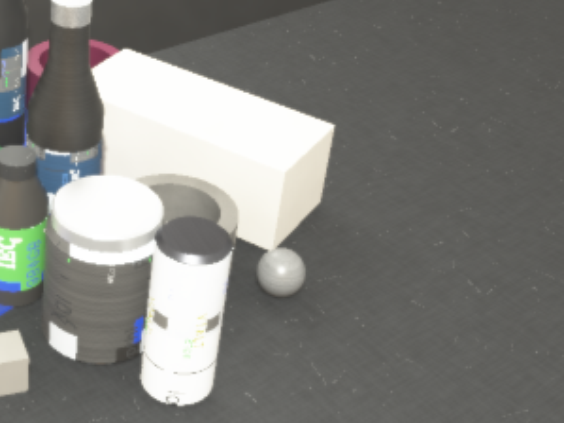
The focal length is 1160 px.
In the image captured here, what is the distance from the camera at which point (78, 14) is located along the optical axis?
0.827 meters

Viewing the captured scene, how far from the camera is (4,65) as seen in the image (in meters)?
1.008

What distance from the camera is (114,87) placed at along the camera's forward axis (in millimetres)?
1034

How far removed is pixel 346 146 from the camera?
3.859ft

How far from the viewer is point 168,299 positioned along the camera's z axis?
784 millimetres

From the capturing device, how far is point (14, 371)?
81.1 centimetres

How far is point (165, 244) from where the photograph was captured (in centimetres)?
77.1

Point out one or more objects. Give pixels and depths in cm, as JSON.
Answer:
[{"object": "bottle", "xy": [14, 229], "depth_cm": 85.4}]
